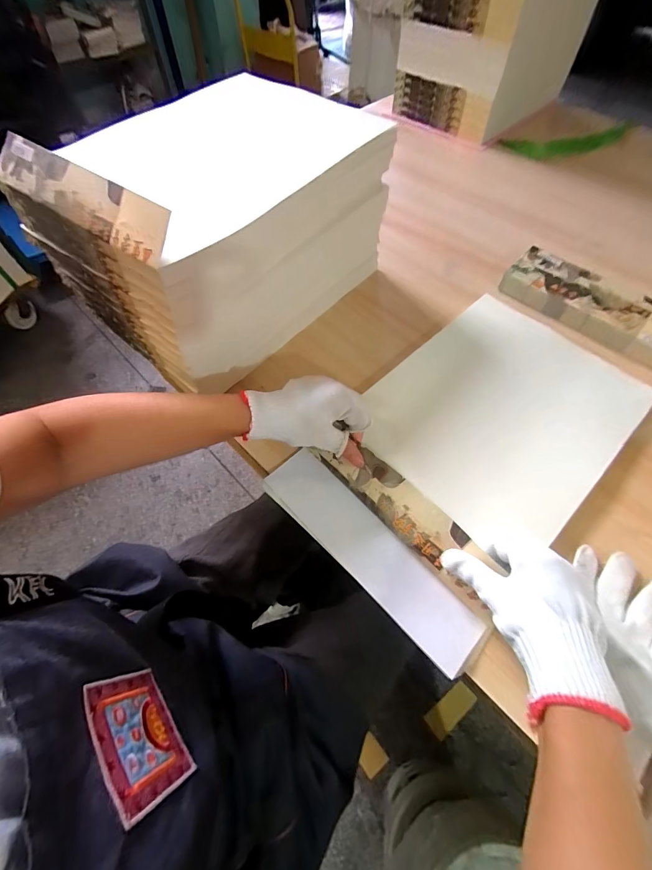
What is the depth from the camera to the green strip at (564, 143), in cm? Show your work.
Edges: (497, 146), (632, 127)
Actual size across the line of sight: about 30.0 cm
Size in pixels = sqrt((632 - 497)^2 + (146 - 127)^2) = 136 px
Focal length: about 350 px
Depth = focal length * actual size / size in pixels = 350 * 30.0 / 136 = 77.2 cm
